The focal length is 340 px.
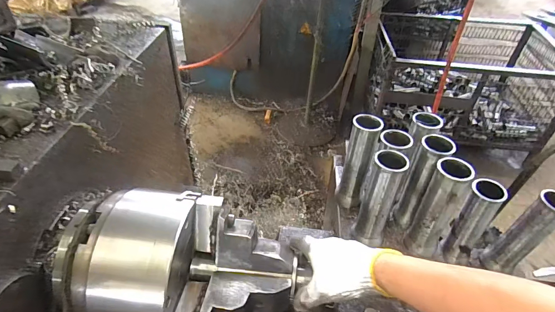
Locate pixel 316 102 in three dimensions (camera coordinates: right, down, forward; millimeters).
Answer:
(255, -350, 2274)

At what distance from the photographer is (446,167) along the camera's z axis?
0.511 metres

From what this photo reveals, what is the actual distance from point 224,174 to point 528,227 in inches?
59.07

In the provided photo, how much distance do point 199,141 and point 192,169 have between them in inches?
45.86

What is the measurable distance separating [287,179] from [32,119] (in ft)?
5.071

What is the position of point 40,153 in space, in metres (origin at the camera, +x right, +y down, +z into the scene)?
(-0.299, -0.003, 0.435)

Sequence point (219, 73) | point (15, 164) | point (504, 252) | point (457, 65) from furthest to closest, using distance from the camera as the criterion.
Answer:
point (219, 73)
point (457, 65)
point (504, 252)
point (15, 164)

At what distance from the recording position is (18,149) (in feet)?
1.459

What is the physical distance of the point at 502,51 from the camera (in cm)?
231.1

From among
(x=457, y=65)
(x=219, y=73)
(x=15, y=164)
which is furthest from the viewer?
(x=219, y=73)

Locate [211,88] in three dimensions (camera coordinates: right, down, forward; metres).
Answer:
(-0.473, -0.485, 2.473)

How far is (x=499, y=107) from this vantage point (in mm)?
2138

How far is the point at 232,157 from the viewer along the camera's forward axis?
2.076m

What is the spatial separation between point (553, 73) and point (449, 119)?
54.5 centimetres

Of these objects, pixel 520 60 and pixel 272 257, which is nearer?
pixel 272 257

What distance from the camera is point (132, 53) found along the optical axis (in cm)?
65.3

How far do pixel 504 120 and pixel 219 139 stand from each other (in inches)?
68.41

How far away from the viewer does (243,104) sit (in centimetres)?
252.0

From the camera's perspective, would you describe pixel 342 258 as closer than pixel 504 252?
Yes

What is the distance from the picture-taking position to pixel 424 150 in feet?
1.831

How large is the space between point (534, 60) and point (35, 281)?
2.625 meters

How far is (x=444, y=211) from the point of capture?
1.750 ft
